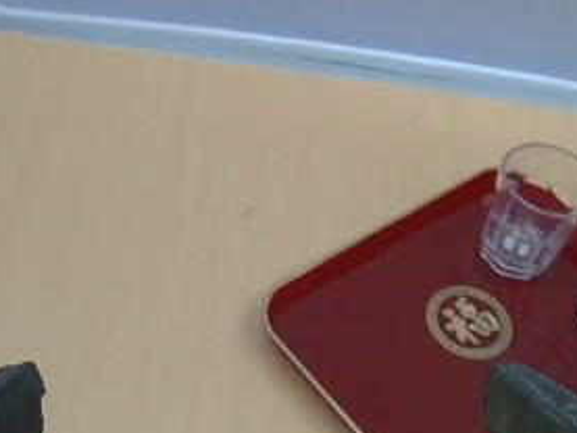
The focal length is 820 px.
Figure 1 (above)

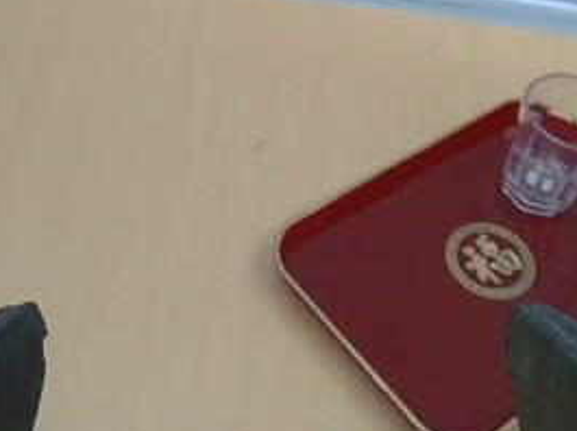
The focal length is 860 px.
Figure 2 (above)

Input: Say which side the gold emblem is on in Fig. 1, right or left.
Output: right
